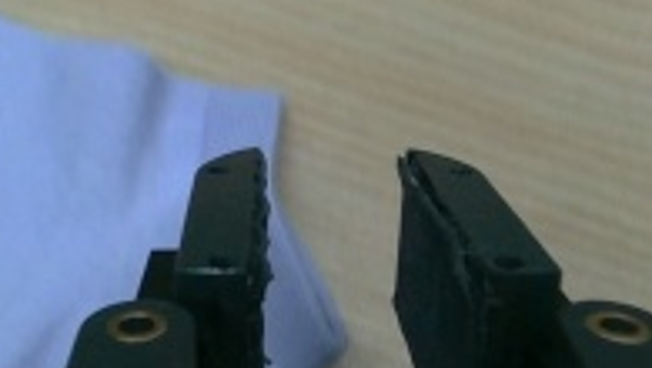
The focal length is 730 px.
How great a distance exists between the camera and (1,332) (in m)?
0.136

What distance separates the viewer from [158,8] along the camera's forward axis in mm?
180

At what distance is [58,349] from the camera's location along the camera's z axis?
13.5 cm

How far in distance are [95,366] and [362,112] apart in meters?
0.113

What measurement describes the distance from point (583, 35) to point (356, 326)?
0.095 m

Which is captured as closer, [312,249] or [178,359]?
[178,359]

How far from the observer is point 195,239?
3.11 inches

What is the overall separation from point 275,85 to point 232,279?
0.336 feet

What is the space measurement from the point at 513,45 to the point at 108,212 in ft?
0.340

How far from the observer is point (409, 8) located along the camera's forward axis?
184 mm

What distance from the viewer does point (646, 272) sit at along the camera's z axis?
0.499 ft

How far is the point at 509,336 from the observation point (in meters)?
0.074

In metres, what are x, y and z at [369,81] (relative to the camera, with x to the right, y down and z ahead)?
(0.010, -0.024, 0.172)

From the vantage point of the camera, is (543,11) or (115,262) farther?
(543,11)

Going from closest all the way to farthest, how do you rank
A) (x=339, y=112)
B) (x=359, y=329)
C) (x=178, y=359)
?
(x=178, y=359) → (x=359, y=329) → (x=339, y=112)

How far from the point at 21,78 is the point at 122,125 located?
0.030 m

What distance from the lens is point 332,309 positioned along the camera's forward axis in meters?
0.142

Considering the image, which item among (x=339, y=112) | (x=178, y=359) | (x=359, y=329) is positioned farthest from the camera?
(x=339, y=112)

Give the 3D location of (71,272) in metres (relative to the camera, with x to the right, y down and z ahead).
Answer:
(-0.051, 0.018, 0.142)

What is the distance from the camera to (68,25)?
0.578ft

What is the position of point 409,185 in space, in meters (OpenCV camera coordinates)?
(0.010, 0.000, 0.094)

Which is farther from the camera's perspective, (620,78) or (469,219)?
(620,78)

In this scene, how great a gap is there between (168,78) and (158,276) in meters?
0.095
